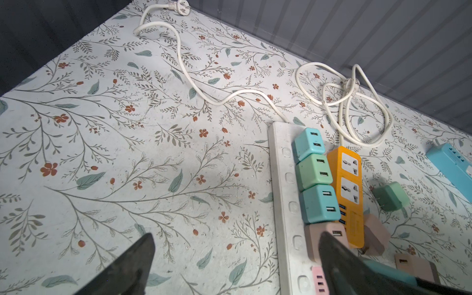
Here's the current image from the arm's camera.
(1) If the orange power strip at <343, 159> were perfectly sharp in this shot, would any blur on the white power strip at <297, 283> come from it being behind the focus or in front of the focus?
Solution: in front of the focus
(2) Were the orange power strip at <343, 159> moved across to the gripper's other side, would it appear left of the gripper in the image?
Solution: yes
(3) If you pull the teal plug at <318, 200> toward the centre of the photo, on which side of it are you, right or left?
Solution: left
(4) If this photo were flipped vertically, which side would the teal plug be on, left or right?
Solution: right
(5) If this photo were flipped horizontally, which side would the orange power strip at <343, 159> be on, right or left?
Solution: left
(6) Considering only the white power strip at <297, 283> and the orange power strip at <343, 159>, is the white power strip at <297, 283> in the background or the foreground?
Solution: the foreground
